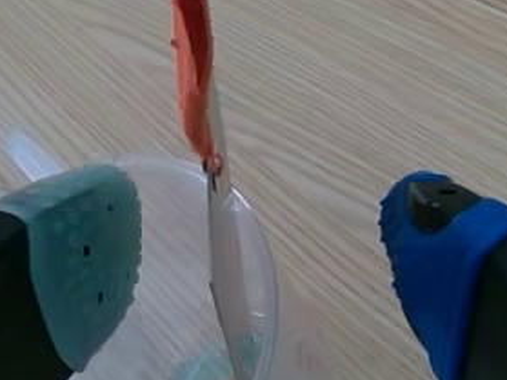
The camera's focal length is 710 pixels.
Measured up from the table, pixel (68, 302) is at 151 mm.
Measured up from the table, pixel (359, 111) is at 0 mm.
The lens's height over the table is 223 mm.
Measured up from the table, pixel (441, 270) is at 144 mm.
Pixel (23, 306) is 159 mm above the table.
